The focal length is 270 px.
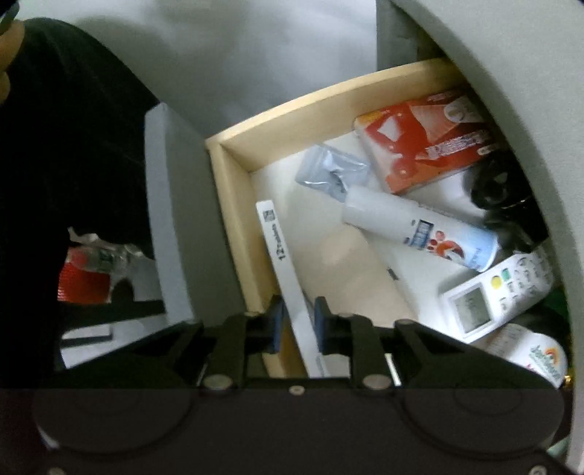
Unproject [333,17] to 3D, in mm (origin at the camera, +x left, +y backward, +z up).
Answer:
(-43, -253, 277)

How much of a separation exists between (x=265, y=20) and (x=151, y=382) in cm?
34.9

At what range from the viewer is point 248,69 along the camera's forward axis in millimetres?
319

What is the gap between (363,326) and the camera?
0.087 meters

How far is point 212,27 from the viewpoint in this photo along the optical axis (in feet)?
0.752

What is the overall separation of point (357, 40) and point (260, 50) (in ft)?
0.449

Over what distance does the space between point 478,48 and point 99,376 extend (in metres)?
0.173

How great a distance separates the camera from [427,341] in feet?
0.240

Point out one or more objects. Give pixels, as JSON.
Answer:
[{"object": "supplement bottle", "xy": [529, 354]}, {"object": "long white box", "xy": [281, 252]}, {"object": "white remote", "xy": [500, 292]}, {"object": "red packet", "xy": [427, 143]}, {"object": "silver pouch", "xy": [329, 172]}, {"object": "wooden drawer", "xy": [234, 219]}]

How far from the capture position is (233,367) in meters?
0.063

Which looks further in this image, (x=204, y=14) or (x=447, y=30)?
(x=204, y=14)

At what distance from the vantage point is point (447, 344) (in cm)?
6.7

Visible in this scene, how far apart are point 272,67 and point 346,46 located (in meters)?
0.111

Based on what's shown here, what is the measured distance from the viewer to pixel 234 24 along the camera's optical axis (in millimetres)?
236

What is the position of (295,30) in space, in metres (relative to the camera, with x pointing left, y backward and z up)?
(0.004, -0.267, 0.262)

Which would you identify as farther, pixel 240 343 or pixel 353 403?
pixel 240 343

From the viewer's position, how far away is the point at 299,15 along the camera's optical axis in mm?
243
